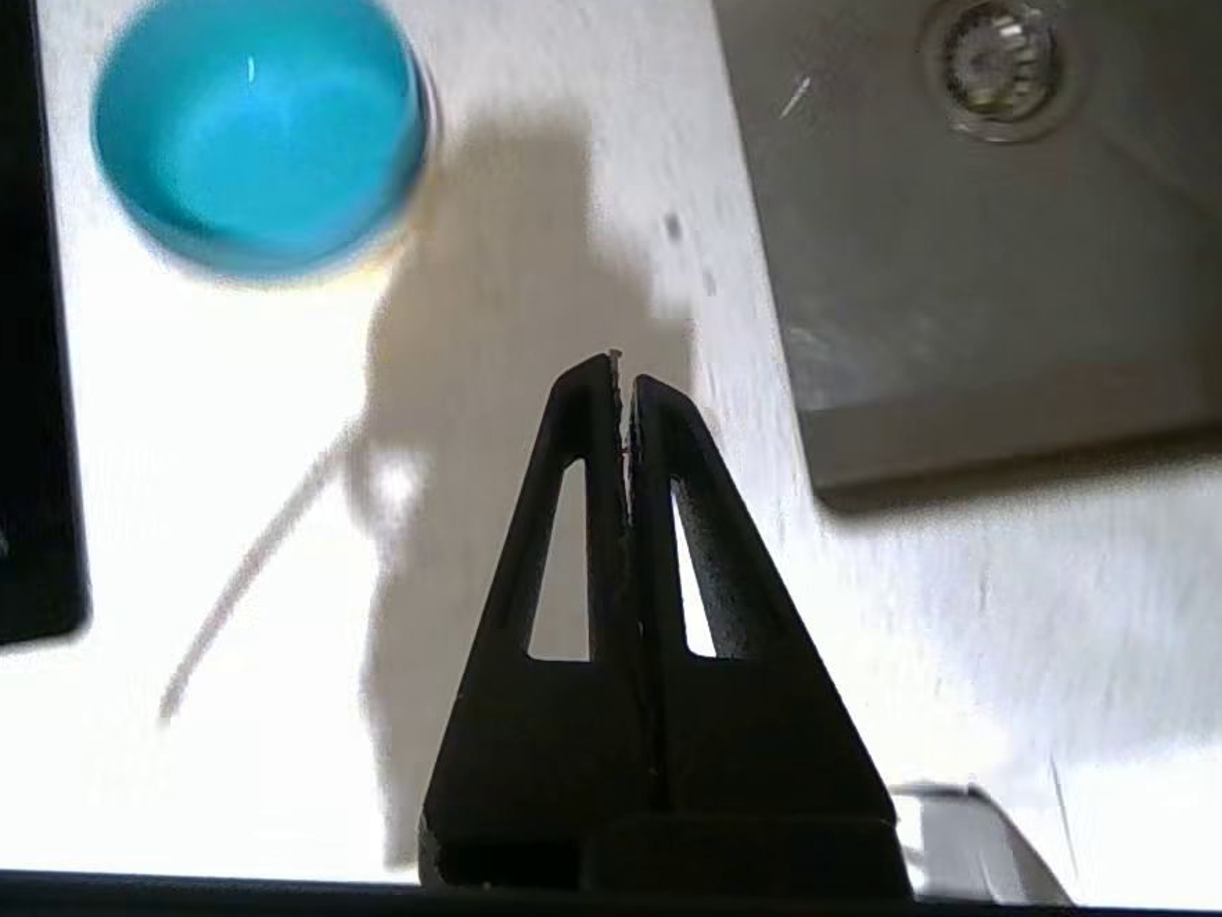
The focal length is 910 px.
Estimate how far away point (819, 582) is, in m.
0.333
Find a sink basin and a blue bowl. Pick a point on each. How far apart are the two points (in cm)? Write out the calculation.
Sink basin: pixel (1024, 197), depth ≈ 37.1 cm
Blue bowl: pixel (262, 114), depth ≈ 34.8 cm
Difference across the image ≈ 30.8 cm
Depth difference = 37.1 - 34.8 = 2.3 cm
Total distance = √(difference across the image² + depth difference²) = √(30.8² + 2.3²) = 30.9 cm
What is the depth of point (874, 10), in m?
0.388
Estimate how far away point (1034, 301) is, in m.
0.363
